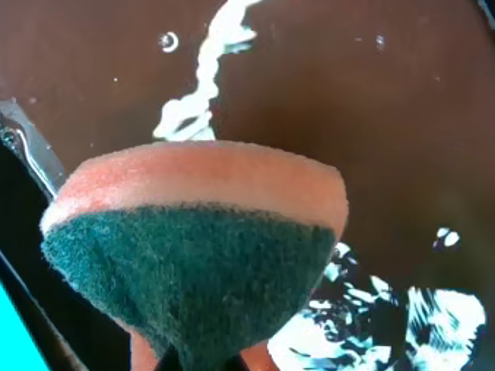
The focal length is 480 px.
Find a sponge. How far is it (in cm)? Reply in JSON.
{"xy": [197, 250], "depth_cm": 8.0}
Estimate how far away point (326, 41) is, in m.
0.17
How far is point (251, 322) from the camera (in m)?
0.08
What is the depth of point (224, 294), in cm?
8.2
